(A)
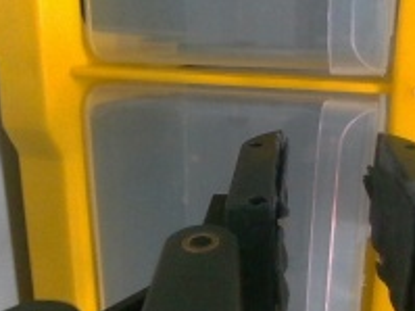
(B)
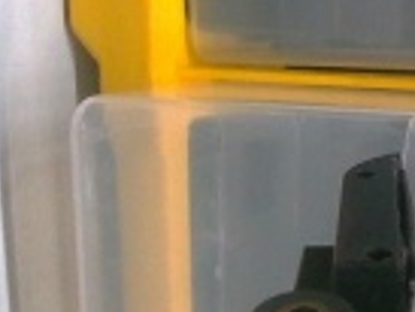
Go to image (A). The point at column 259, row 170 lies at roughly 7.9 cm from the camera.
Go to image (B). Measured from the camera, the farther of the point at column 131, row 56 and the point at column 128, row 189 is the point at column 131, row 56.
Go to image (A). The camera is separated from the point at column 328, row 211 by 9.1 cm.
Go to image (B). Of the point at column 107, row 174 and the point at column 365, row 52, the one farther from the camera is the point at column 365, row 52.
